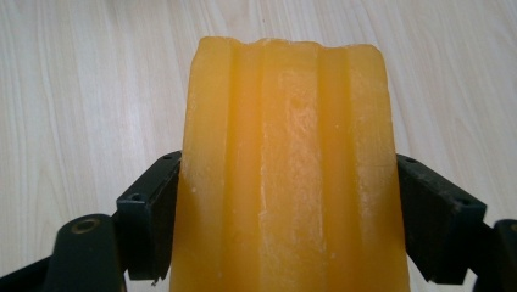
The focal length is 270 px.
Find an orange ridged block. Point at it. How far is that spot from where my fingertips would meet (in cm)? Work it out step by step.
Where the fingertips would meet: pixel (279, 161), depth ~ 11.2 cm
Orange ridged block: pixel (289, 214), depth ~ 7.4 cm
Forward = object depth - fingertip depth = 7.4 - 11.2 = -3.8 cm
Right of the fingertips ~ 0.0 cm
Down from the fingertips ~ 1.3 cm
Straight-line distance = sqrt(forward**2 + right**2 + down**2) = sqrt((-3.8)**2 + 0.0**2 + 1.3**2) = 4.0 cm
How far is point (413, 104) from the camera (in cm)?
23.5
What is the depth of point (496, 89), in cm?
24.2
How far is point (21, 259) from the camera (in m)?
0.199
